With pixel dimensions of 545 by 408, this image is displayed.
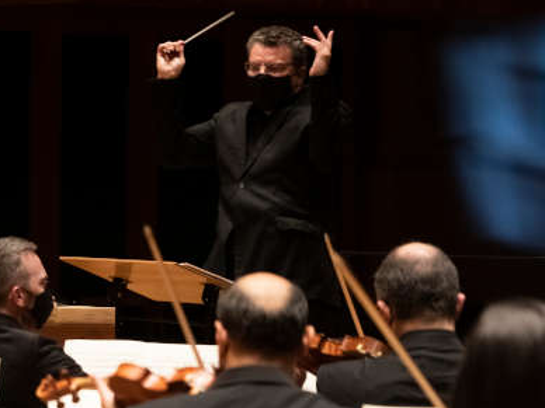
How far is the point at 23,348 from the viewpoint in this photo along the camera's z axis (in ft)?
27.4

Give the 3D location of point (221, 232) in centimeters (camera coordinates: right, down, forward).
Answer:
(-17, 9, 1168)

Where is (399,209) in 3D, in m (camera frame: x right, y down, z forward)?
(0.67, 0.03, 18.88)

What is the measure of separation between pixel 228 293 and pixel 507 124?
13016 millimetres

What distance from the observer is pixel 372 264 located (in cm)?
1680

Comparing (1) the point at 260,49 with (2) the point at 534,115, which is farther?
(2) the point at 534,115

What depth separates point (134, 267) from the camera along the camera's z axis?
1132 centimetres

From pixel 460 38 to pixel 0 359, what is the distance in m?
11.1

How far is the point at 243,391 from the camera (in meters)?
6.09

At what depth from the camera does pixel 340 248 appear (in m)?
18.6

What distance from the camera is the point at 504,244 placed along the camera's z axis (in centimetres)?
1904

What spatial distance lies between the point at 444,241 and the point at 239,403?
12906 millimetres

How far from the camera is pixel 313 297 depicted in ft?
37.1

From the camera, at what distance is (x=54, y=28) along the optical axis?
1814cm

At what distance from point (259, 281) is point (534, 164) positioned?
1289cm

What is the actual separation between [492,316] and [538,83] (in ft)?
47.5

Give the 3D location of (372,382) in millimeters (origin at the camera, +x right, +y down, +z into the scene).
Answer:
(209, 372, 7444)

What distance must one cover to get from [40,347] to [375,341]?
1269 mm

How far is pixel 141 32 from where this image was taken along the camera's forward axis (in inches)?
725
